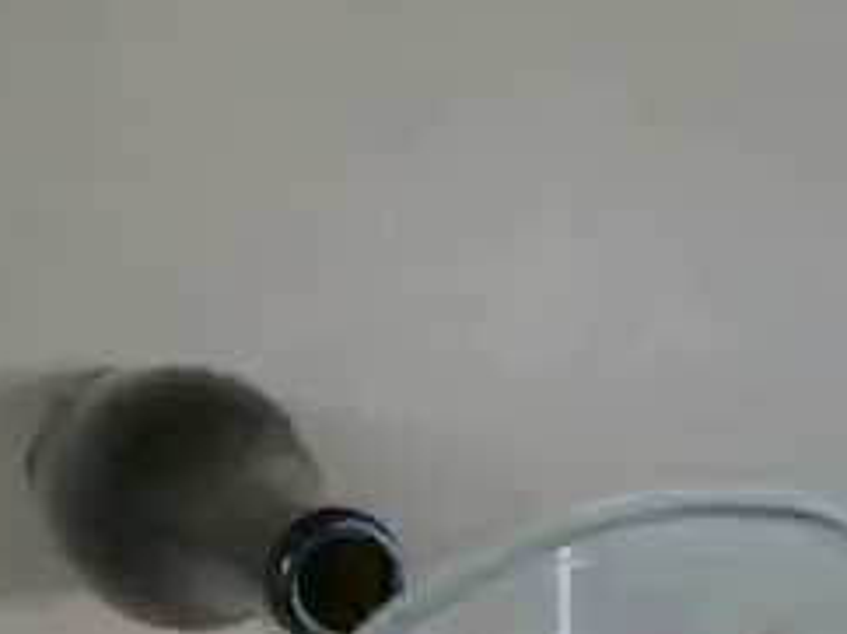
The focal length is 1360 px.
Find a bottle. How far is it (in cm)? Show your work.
Pixel: (176, 488)
Edge pixels: (111, 600), (295, 433)
Apparent size = √((295 - 111)² + (600 - 433)²) = 248 px
Actual size ≈ 7.7 cm
Distance = focal length × actual size / apparent size = 1360 × 7.7 / 248 = 42.2 cm
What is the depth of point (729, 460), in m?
0.63
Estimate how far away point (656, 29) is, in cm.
60.1
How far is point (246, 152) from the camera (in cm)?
55.9
